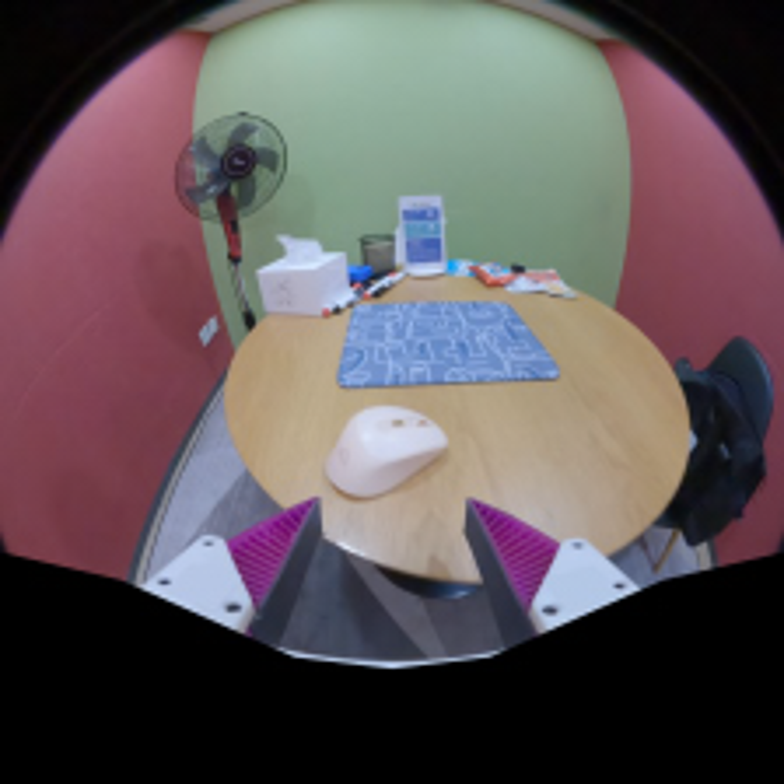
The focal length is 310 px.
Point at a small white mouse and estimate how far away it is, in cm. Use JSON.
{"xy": [379, 446], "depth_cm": 24.8}
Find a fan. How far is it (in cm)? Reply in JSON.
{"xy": [236, 166], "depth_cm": 69.6}
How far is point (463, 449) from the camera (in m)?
0.291
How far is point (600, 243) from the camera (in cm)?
127.7
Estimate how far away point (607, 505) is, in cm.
21.9
